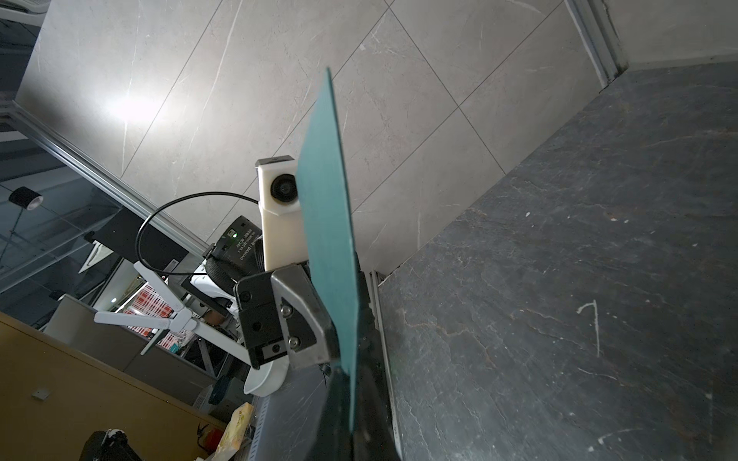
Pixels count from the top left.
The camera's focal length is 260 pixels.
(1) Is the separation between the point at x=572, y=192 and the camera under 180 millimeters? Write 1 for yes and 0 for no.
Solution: 0
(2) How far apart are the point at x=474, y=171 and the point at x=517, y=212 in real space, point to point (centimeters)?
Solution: 21.2 centimeters.
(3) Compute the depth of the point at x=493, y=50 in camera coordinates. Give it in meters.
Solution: 0.582 meters.
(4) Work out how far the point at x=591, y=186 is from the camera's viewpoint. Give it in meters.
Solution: 0.430 meters.
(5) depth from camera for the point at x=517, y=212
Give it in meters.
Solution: 0.514 meters.
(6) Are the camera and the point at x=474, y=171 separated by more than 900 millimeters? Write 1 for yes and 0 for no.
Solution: 0
